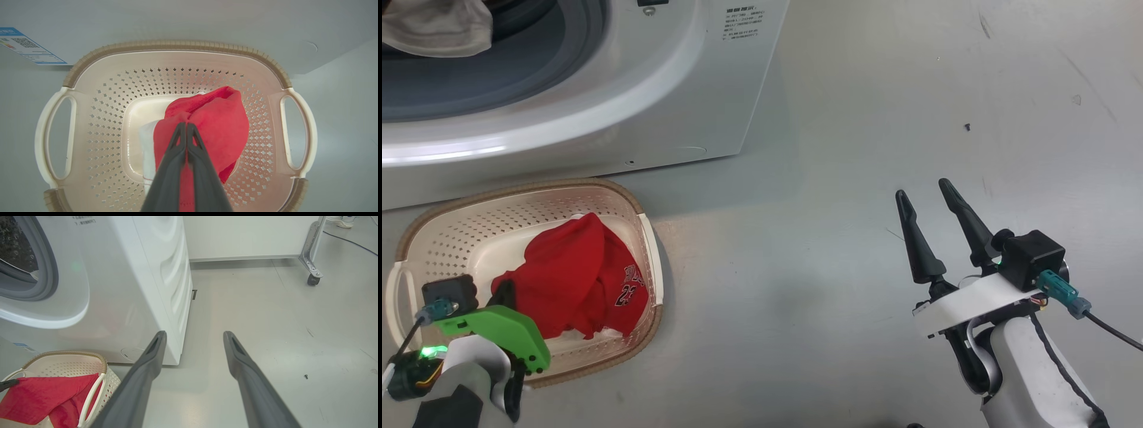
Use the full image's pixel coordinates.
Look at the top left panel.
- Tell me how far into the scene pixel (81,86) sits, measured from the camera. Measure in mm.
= 175
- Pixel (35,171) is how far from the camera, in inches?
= 9.7
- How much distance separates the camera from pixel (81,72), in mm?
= 169
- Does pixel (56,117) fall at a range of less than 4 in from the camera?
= no
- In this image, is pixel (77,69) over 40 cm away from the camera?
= no
